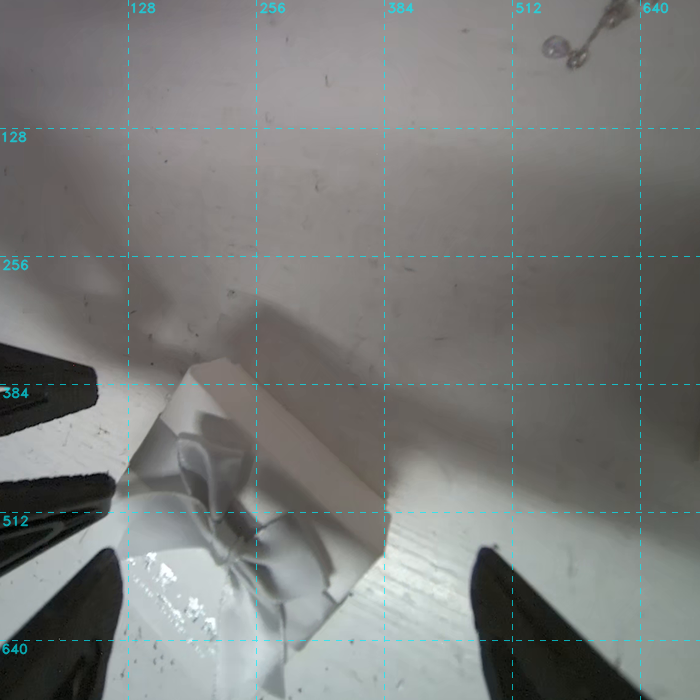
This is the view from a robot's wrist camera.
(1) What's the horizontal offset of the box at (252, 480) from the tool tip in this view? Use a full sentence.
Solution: Compared with the fingertips, the box at (252, 480) sits off to the side by 0.5 inches to the left.
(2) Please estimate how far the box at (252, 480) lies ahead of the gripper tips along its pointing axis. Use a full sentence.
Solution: The box at (252, 480) lies ahead of the gripper tips, along the gripper axis, by 1.0 inches.
